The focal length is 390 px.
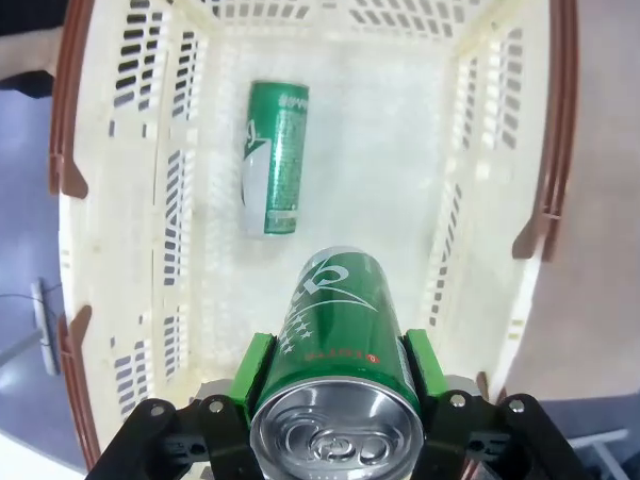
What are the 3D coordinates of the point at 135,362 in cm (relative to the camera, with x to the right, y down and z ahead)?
(-14.6, 9.7, 27.3)

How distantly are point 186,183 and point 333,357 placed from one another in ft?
0.910

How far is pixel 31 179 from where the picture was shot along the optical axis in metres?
1.258

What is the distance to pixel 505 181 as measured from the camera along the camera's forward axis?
0.198 m

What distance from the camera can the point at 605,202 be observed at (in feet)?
1.101

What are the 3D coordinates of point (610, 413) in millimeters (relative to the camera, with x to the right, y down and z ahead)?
(1430, 844, 1366)

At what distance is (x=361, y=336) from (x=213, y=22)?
0.297 metres

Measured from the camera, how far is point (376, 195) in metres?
0.353

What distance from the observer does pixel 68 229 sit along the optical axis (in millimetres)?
178

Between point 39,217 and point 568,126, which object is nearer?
point 568,126

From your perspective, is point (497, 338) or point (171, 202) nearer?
point (497, 338)

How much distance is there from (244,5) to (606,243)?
42.4 centimetres

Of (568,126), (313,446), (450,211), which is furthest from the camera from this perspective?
(450,211)

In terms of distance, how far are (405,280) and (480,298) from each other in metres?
0.153

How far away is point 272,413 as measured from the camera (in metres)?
0.098

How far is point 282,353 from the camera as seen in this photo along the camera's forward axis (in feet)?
0.384

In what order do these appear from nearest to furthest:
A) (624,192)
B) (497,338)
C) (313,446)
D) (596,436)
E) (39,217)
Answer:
(313,446), (497,338), (624,192), (39,217), (596,436)

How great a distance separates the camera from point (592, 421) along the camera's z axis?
1.373m

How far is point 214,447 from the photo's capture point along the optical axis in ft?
0.270

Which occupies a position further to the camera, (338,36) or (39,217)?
(39,217)

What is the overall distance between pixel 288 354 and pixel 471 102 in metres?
0.250

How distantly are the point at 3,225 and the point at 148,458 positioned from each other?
1.846 m

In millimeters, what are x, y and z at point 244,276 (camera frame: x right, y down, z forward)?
(-75, 36, 378)
